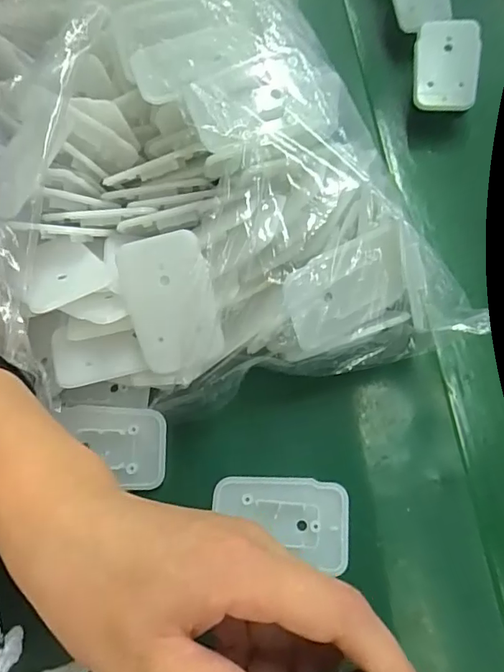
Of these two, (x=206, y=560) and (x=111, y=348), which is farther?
(x=111, y=348)

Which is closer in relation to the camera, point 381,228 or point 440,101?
point 381,228

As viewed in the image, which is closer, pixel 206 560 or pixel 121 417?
pixel 206 560

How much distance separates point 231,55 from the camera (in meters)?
0.257

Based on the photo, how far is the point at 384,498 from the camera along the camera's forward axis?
247 mm

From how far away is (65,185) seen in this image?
0.936 ft

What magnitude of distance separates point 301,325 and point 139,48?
0.571ft

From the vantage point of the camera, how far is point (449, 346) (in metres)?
0.277

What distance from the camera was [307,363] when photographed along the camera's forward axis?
0.818 ft

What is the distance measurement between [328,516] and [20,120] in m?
0.287

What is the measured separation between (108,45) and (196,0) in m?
0.059

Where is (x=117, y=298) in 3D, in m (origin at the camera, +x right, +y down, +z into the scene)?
(-0.069, -0.019, 0.250)

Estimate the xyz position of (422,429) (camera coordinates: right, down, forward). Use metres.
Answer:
(0.092, 0.050, 0.263)

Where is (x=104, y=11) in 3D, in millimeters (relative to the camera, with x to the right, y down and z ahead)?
(-82, -180, 269)

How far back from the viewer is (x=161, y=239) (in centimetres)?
24.7

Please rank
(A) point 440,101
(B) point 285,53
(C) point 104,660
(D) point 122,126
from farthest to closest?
1. (A) point 440,101
2. (D) point 122,126
3. (B) point 285,53
4. (C) point 104,660

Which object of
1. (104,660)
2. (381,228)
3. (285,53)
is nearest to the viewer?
(104,660)

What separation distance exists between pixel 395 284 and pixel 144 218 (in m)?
0.148

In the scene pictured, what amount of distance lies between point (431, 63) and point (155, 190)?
20.7 cm

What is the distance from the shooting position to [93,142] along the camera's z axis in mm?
288

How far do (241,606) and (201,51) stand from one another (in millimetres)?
261

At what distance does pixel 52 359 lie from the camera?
10.36 inches

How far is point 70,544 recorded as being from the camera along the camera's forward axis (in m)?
0.159
